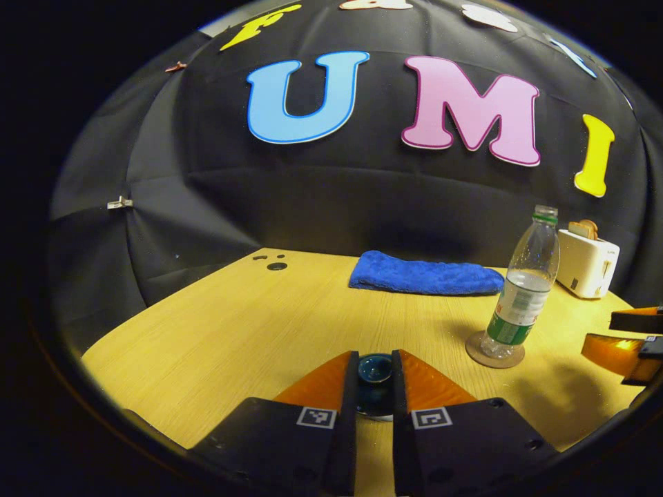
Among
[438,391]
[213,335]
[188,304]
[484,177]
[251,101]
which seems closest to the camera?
[438,391]

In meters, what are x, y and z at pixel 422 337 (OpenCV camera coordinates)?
(0.130, 0.151, 0.279)

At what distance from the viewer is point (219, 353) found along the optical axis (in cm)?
24.5

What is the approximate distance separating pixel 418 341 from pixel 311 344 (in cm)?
15.3

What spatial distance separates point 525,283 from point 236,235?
0.728m

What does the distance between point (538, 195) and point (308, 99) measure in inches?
25.50

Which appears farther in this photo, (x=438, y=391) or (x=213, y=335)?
(x=213, y=335)

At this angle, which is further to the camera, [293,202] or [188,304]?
[293,202]

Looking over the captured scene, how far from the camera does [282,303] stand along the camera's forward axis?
38.9 cm

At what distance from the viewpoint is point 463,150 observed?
1.254 ft

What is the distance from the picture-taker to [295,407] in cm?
6.9

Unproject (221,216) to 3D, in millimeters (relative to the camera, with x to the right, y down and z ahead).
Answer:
(-364, -117, 647)

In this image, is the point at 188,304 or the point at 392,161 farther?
the point at 392,161

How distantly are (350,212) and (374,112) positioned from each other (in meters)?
0.287

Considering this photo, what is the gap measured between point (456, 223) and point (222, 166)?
67.8cm

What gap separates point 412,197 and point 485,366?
1.388 ft

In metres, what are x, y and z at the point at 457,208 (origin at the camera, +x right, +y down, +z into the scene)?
(0.297, -0.111, 0.453)

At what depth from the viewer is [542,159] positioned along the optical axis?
31.0cm

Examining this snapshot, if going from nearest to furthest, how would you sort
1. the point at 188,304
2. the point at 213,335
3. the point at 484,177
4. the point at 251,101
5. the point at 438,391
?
the point at 438,391 → the point at 213,335 → the point at 188,304 → the point at 484,177 → the point at 251,101

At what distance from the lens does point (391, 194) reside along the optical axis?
1.591 feet

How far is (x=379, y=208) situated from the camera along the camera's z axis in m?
0.511

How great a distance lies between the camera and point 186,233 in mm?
626

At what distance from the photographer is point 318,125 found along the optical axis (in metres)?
0.442
